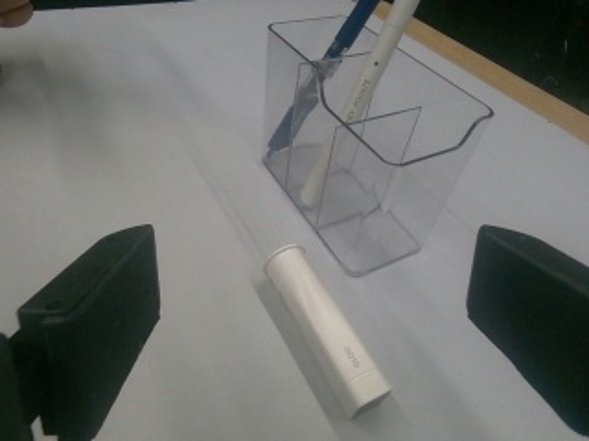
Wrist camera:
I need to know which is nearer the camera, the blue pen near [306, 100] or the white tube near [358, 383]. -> the white tube
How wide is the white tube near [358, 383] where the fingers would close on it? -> 2.2 centimetres
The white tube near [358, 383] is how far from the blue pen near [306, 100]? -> 14.8 centimetres
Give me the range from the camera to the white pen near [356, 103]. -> 24.4 centimetres
